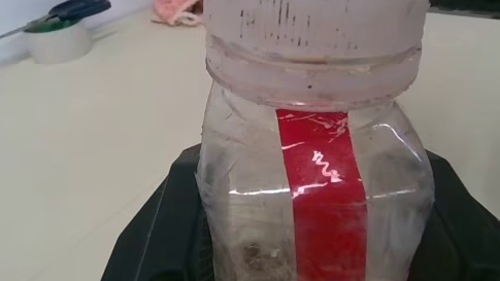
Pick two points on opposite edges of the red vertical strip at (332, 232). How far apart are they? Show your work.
Real size ≈ 1.1 cm
Opposite edges: (295, 236), (366, 230)
Size in the image = √((366 - 295)² + (236 - 230)²) = 71 px
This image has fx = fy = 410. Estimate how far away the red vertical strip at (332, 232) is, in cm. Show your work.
Distance from the camera = focal length × real size / size in the image = 410 × 1.1 / 71 = 6.4 cm
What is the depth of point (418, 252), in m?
0.069
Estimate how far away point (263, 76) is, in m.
0.061
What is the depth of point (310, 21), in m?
0.057
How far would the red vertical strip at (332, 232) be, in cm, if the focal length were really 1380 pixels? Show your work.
Distance from the camera = focal length × real size / size in the image = 1380 × 1.1 / 71 = 21.4 cm
